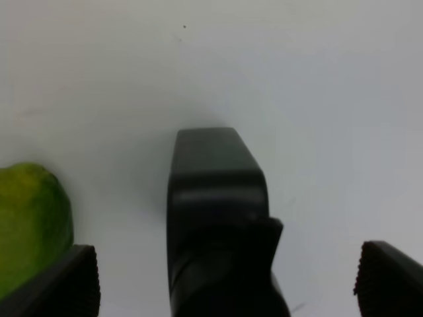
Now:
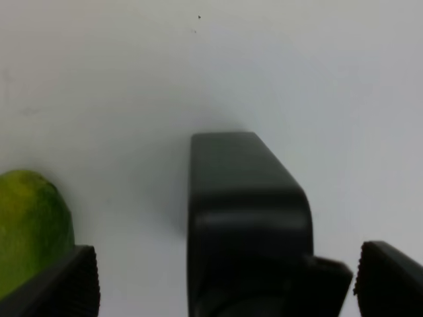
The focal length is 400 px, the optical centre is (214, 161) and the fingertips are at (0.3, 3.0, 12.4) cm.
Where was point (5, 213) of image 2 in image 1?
[13, 199]
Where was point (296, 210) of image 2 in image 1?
[255, 187]
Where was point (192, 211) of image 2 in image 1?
[171, 190]
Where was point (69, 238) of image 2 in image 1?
[68, 224]
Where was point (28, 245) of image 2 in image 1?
[33, 226]
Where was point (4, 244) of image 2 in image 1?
[12, 226]
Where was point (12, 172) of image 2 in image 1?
[19, 164]
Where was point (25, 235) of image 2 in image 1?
[30, 218]
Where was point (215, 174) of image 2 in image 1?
[191, 159]
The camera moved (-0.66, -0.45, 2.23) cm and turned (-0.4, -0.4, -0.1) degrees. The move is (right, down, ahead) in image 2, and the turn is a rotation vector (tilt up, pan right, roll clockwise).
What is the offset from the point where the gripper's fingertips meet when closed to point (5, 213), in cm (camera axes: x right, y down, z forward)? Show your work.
Same point in image 1: (13, 199)
Lens distortion: small
Without the rotation = (13, 199) rotated by (0.4, 0.4, 0.1) degrees = (17, 196)
Disparity in y = 196 - 213 = -17 px
Pixels from centre = 196 - 161 = 35 px
Depth = (focal length * move down - pixels from centre * move ahead) / disparity = (400 * (-0.45) - 35 * 2.23) / (-17) = (-180 - 78.05) / (-17) = -258.05 / (-17) = 15.2 cm
Right of the camera = (x - centre x) * depth / focal length = (5 - 214) * 15.2 / 400 = -7.9 cm
Down from the camera = (y - centre y) * depth / focal length = (213 - 161) * 15.2 / 400 = 2.0 cm
Offset = (right, down, depth) - fingertips = (-7.9, 2.0, 15.2) - (0.3, 3.0, 12.4) = (-8.2, -1.0, 2.8) cm
If I closed now, would that point be between the fingertips? no
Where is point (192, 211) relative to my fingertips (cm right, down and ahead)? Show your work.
Same point in image 1: (171, 190)
Lens distortion: small
Without the rotation = (171, 190) rotated by (0.4, 0.4, 0.1) degrees = (174, 187)
Disparity in y = 187 - 211 = -24 px
Pixels from centre = 187 - 161 = 26 px
Depth = (focal length * move down - pixels from centre * move ahead) / disparity = (400 * (-0.45) - 26 * 2.23) / (-24) = (-180 - 57.98) / (-24) = -237.98 / (-24) = 9.9 cm
Right of the camera = (x - centre x) * depth / focal length = (192 - 214) * 9.9 / 400 = -0.5 cm
Down from the camera = (y - centre y) * depth / focal length = (211 - 161) * 9.9 / 400 = 1.2 cm
Offset = (right, down, depth) - fingertips = (-0.5, 1.2, 9.9) - (0.3, 3.0, 12.4) = (-0.8, -1.8, -2.5) cm
If I closed now, would that point be between the fingertips? no
